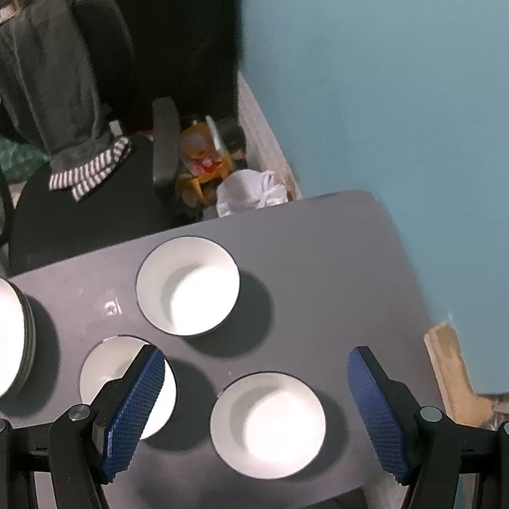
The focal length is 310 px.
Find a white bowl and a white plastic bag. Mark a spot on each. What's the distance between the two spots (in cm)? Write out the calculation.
White bowl: pixel (186, 288), depth ≈ 33.6 cm
White plastic bag: pixel (245, 190), depth ≈ 76.0 cm
Offset in the image plane ≈ 23.1 cm
Depth offset = 76.0 - 33.6 = 42.4 cm
Distance = √(offset in the image plane² + depth offset²) = √(23.1² + 42.4²) = 48.3 cm
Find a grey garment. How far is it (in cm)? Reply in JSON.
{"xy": [35, 60], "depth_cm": 44.2}
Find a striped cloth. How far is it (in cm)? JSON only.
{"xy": [82, 178], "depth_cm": 63.8}
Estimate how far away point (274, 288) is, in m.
0.348
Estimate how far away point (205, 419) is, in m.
0.296
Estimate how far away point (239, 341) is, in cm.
32.5
